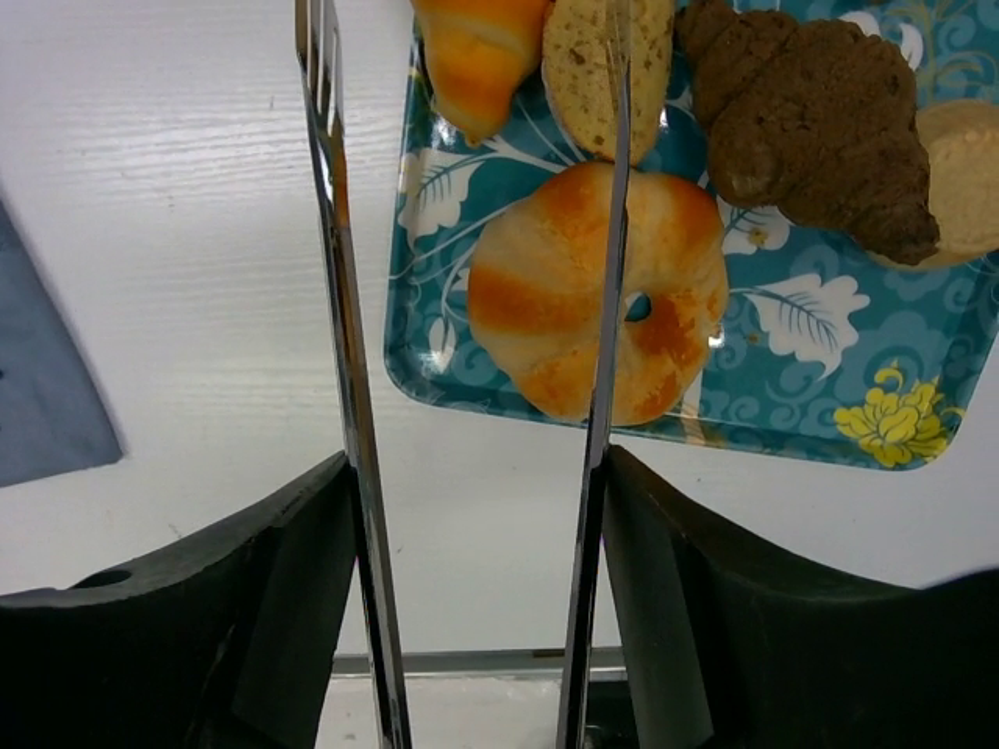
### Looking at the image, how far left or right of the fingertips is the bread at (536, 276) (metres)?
right by 0.018

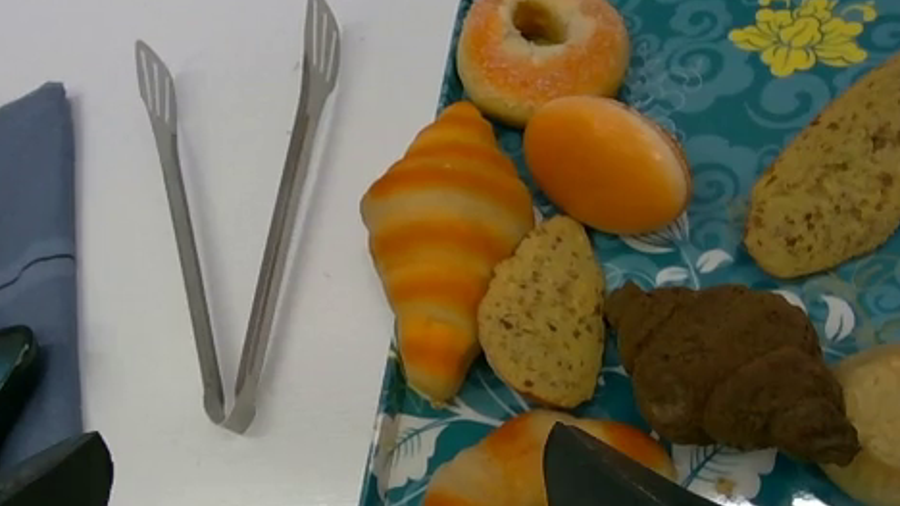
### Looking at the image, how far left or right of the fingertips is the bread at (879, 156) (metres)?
right by 0.226

